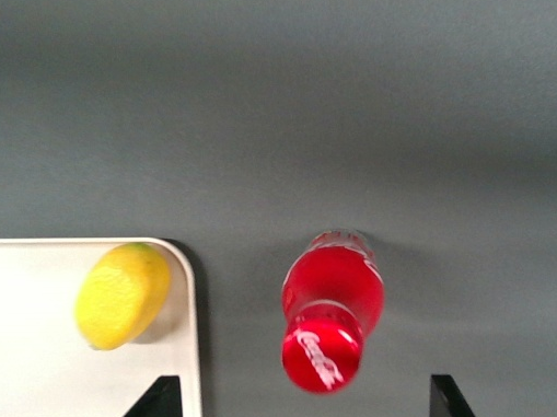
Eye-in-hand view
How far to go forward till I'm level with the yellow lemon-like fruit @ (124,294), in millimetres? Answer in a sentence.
The remaining forward travel before the fingers are even with the yellow lemon-like fruit @ (124,294) is 112 mm.
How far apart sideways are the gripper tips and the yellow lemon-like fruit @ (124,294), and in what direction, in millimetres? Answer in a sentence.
I need to move sideways to line up with the yellow lemon-like fruit @ (124,294), and the move is 120 mm left.
